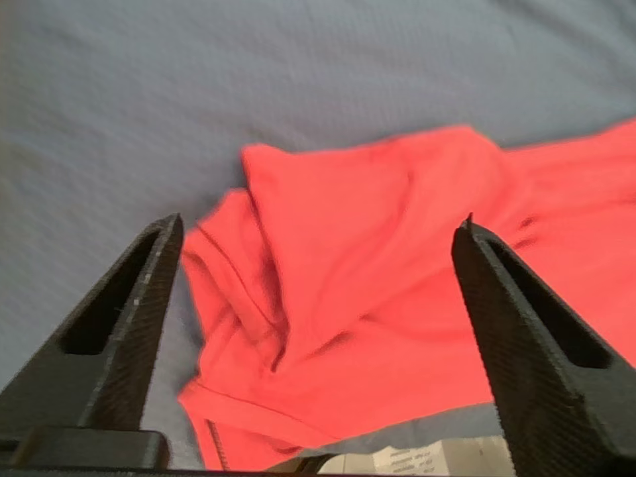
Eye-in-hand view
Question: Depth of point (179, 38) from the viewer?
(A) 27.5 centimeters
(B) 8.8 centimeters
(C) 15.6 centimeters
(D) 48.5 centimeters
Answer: A

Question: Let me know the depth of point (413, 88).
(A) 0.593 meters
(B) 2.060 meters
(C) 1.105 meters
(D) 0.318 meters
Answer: D

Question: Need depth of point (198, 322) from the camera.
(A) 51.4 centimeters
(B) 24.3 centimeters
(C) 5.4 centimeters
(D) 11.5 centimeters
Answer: B

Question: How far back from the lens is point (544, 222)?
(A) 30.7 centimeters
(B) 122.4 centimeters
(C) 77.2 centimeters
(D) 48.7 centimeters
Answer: A

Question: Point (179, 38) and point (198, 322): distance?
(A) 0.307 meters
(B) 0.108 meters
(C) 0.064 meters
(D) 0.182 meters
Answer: D

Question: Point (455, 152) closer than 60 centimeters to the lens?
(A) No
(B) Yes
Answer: B

